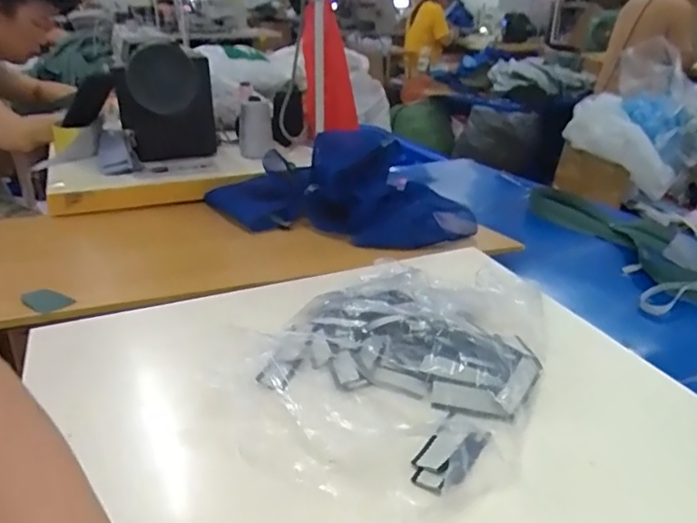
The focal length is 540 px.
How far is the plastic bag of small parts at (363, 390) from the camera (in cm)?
47.6
